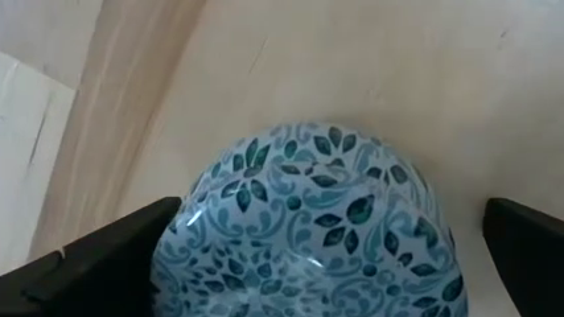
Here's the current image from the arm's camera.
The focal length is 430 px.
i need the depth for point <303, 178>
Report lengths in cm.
approximately 7.2 cm
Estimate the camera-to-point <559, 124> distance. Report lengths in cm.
approximately 9.3 cm
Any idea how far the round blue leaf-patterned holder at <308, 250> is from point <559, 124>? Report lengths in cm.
approximately 6.5 cm
